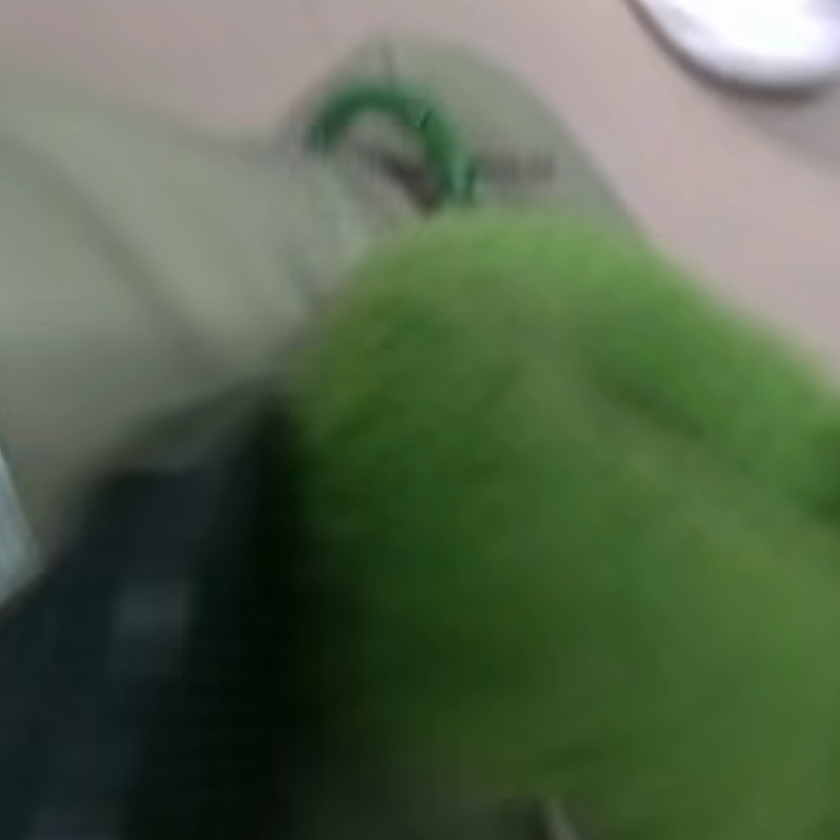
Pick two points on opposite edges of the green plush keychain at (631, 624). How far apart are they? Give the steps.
True size ≈ 3.5 cm
Edge pixels: (523, 792), (805, 358)
Size in the image = sqrt((805 - 523)^2 + (792 - 358)^2) = 518 px
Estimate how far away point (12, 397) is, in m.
0.094
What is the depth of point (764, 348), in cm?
9.6
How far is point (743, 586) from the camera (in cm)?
8.2
